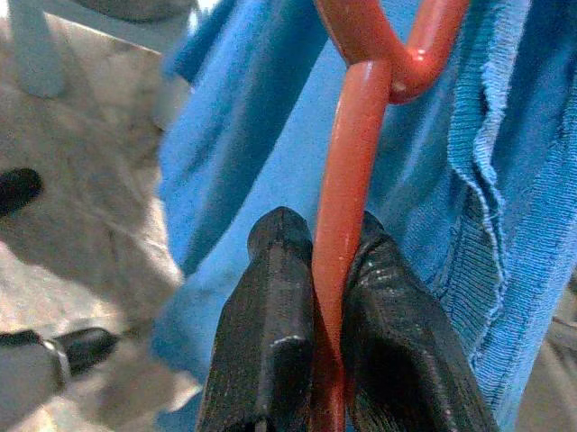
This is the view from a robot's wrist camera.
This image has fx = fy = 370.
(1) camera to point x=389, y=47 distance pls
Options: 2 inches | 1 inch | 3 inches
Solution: 3 inches
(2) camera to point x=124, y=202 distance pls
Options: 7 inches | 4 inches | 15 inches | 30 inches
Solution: 30 inches
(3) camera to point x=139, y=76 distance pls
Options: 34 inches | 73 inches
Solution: 34 inches
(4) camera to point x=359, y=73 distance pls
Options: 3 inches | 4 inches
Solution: 3 inches
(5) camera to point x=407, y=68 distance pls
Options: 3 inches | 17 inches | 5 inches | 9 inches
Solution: 3 inches
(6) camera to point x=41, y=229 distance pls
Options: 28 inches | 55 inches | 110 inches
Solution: 28 inches
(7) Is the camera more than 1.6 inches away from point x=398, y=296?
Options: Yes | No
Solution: Yes
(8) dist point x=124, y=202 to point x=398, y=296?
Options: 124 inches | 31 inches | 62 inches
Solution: 31 inches
